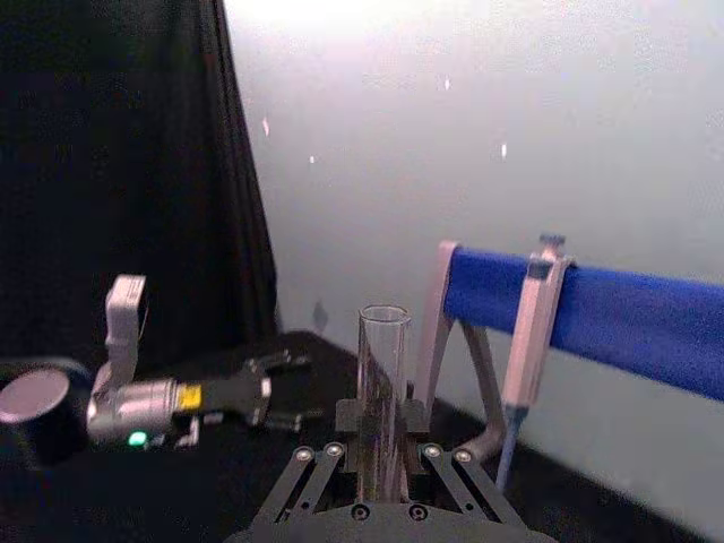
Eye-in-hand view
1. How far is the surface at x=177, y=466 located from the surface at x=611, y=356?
Roughly 21.1 in
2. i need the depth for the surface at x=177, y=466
Roughly 23.0 in
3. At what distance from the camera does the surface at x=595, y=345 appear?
Roughly 13.0 in
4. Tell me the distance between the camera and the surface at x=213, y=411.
Roughly 17.7 in
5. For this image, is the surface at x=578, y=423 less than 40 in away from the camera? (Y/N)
Y
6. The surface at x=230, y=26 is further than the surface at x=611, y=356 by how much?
Roughly 27.0 in
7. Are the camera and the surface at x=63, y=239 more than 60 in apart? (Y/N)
N
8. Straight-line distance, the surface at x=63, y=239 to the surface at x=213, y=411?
Roughly 26.2 in
